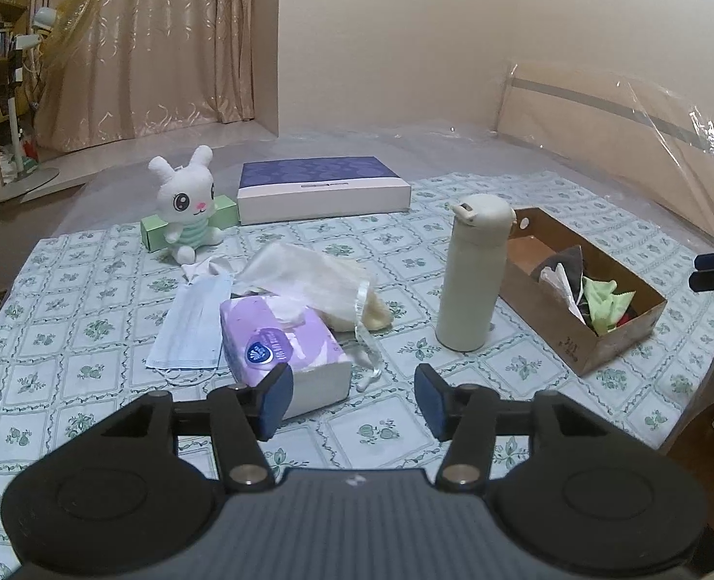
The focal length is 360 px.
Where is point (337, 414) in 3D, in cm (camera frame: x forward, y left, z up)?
(33.9, 1.9, -12.1)

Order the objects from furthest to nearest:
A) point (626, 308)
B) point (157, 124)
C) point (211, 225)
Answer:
1. point (157, 124)
2. point (211, 225)
3. point (626, 308)

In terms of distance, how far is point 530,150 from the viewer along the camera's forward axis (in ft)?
4.69

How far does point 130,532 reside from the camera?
3.9 centimetres

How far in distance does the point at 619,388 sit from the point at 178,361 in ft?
1.74

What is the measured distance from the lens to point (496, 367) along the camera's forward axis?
1.285 ft

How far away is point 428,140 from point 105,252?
117.3 centimetres

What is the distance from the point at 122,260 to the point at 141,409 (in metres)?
0.59

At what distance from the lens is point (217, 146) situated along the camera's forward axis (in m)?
1.29

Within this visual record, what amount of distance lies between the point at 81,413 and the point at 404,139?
134.6cm

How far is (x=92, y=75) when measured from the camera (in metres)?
1.34

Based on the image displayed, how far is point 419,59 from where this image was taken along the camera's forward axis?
4.554 feet

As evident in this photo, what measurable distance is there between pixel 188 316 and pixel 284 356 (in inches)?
8.18

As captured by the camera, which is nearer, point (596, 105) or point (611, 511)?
point (611, 511)

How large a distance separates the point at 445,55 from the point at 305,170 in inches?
46.32

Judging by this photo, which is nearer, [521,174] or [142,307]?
[142,307]

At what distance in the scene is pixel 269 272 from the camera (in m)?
0.39

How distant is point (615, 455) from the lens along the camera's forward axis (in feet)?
0.18

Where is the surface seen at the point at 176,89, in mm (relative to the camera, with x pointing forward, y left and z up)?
(1624, 1011, 1121)

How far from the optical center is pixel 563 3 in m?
1.12

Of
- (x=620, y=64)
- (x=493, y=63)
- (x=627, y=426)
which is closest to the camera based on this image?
(x=627, y=426)

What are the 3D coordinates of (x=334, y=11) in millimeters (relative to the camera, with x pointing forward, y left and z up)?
(1140, 90, 1116)
